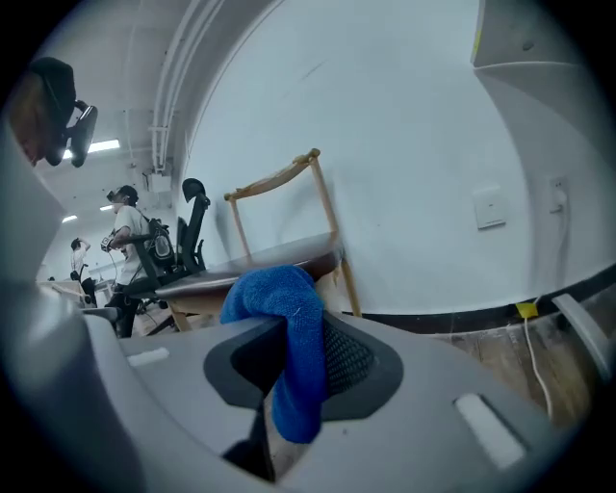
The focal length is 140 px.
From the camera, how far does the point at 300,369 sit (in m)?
0.081

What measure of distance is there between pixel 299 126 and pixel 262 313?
2.180 ft

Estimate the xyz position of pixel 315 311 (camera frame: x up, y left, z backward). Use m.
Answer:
(-0.047, -0.004, -0.092)

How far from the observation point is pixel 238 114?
2.477ft

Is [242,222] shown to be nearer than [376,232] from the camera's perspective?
No

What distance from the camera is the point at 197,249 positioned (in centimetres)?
97.3

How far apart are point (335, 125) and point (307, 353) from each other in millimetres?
589

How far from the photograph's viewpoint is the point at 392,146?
33.5 centimetres

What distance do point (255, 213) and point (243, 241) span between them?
334mm

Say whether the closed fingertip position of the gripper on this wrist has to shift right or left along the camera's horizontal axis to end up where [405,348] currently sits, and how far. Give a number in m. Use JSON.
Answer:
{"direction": "right", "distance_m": 0.054}

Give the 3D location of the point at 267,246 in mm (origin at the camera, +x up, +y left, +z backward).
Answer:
(-25, 238, -808)

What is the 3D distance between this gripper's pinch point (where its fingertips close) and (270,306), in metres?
0.028

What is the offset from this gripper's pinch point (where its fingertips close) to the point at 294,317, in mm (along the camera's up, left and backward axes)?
(4, 2, 20)

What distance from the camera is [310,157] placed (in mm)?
415

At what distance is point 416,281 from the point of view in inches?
14.54

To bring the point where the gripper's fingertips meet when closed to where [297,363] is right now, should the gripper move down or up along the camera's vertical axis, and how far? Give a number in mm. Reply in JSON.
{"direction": "down", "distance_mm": 31}

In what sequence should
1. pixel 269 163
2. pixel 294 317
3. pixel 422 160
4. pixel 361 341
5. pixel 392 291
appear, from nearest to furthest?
pixel 361 341 → pixel 294 317 → pixel 422 160 → pixel 392 291 → pixel 269 163

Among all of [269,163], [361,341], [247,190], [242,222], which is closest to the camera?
[361,341]

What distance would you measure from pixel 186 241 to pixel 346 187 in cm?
108.4

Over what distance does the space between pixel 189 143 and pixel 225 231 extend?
1923 mm

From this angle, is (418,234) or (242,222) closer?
(418,234)

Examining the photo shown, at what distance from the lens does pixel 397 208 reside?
1.220 feet

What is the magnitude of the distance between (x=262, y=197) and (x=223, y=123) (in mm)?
883

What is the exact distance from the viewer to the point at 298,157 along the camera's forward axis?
0.441 meters

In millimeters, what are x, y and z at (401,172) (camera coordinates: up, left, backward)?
(192, -260, -340)

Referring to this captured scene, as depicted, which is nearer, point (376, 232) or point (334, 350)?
point (334, 350)

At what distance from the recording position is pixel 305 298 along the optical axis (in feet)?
0.302
